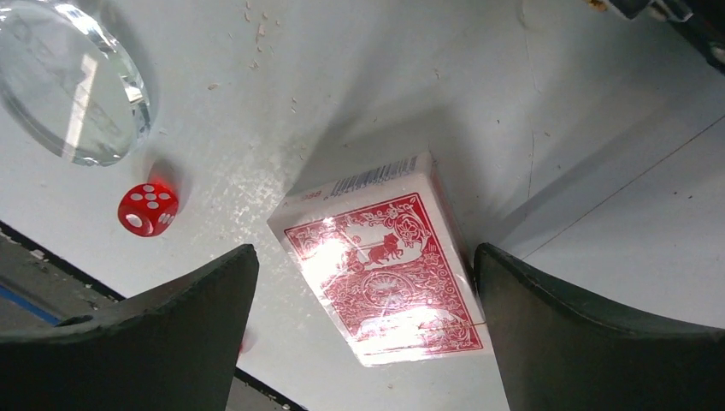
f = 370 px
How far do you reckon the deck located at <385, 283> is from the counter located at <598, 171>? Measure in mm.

Roughly 83 mm in a straight line.

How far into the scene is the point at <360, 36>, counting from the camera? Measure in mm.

Maybe 117 mm.

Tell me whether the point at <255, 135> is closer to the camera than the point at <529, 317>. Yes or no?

no

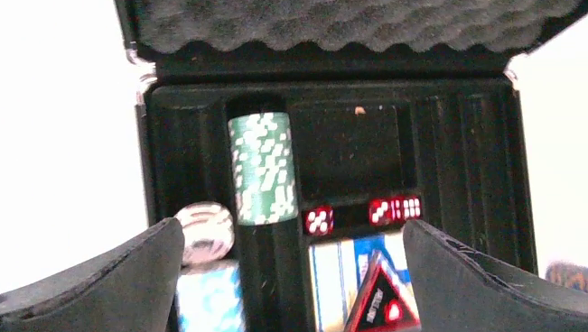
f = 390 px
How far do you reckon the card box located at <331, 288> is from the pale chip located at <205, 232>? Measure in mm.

Roughly 98 mm in a straight line.

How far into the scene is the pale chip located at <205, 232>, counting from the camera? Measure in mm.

Maybe 239 mm.

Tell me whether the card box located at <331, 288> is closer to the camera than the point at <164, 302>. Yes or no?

no

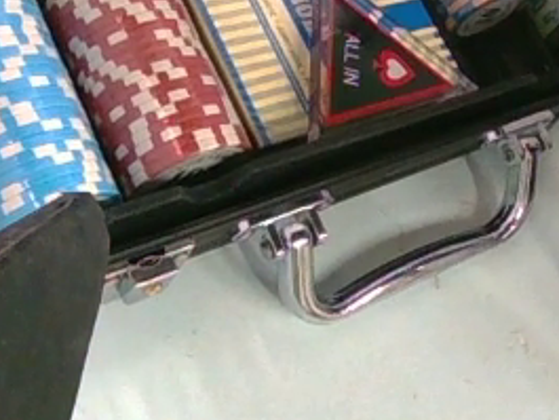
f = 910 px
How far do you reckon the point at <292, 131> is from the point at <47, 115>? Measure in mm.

Roughly 82 mm in a straight line.

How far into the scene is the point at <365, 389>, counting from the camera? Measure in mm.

Maybe 300 mm.

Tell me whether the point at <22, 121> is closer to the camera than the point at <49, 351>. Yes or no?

no

